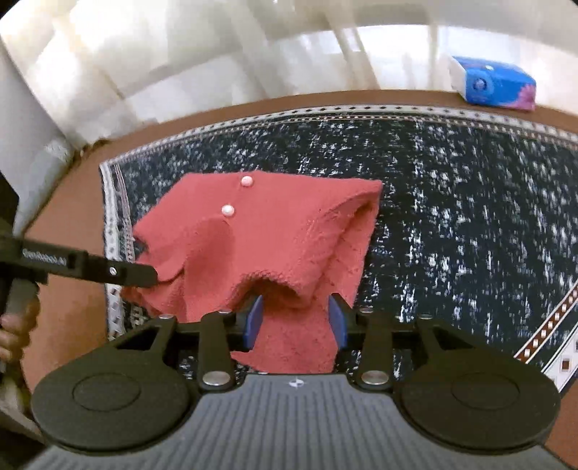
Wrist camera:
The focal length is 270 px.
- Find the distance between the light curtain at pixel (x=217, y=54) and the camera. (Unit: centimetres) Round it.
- 43 cm.
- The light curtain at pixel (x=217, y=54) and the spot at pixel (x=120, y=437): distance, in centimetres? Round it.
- approx 58 cm
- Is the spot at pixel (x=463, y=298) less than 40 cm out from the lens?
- yes
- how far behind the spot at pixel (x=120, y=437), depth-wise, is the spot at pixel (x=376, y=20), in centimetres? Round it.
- 29 cm behind.
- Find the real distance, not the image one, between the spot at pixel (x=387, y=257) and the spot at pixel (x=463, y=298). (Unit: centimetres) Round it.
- They're about 7 cm apart.
